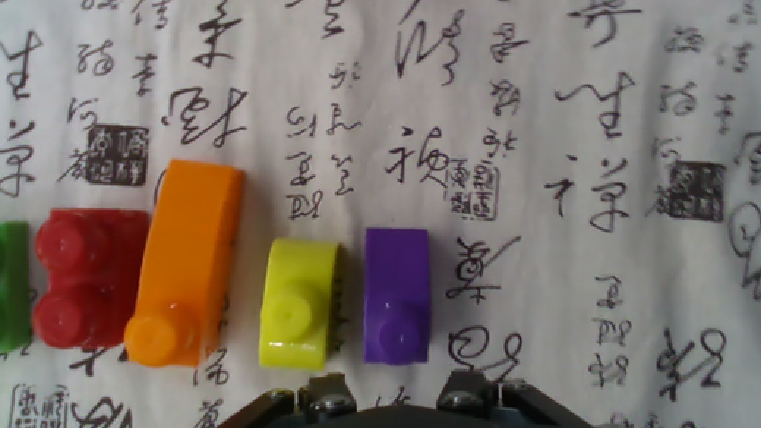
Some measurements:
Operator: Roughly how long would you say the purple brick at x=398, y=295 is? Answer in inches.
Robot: 2.6 in
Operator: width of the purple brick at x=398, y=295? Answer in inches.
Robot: 1.2 in
